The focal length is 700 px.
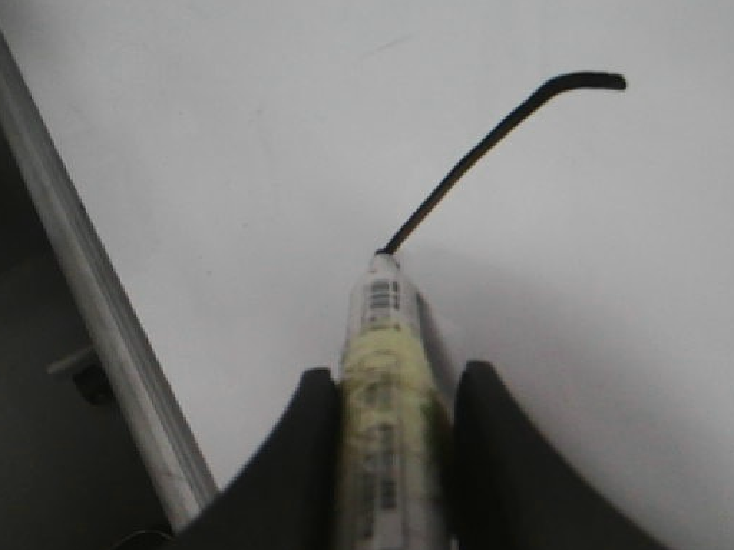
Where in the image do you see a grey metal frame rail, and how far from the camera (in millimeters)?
[69, 234], 246 millimeters

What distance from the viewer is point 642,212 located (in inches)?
5.41

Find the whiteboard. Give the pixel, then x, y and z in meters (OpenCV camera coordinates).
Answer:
[684, 335], at (0.061, 0.012, 0.133)

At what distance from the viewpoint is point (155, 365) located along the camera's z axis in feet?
0.73

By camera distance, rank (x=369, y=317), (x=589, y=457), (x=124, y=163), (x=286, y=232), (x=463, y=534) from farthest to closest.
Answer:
(x=124, y=163) → (x=286, y=232) → (x=589, y=457) → (x=369, y=317) → (x=463, y=534)

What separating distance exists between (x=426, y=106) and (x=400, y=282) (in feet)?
0.18

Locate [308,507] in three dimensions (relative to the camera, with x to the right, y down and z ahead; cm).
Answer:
(-0.6, 2.5, 7.7)

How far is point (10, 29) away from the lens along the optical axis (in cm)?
27.8

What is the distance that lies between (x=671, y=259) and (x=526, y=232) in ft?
0.10

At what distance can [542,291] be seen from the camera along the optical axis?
15.0cm

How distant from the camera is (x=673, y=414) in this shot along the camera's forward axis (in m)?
0.13

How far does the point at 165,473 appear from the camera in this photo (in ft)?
0.69

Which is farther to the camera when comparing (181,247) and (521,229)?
(181,247)

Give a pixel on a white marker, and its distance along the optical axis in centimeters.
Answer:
(380,320), 11.5 centimeters

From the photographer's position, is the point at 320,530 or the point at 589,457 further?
the point at 589,457

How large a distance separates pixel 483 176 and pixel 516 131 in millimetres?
13

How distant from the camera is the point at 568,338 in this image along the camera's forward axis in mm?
146

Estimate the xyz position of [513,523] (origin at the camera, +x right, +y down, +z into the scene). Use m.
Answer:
(0.015, 0.025, 0.073)

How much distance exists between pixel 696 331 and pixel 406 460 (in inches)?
2.87

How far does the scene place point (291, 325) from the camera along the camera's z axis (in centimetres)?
18.9
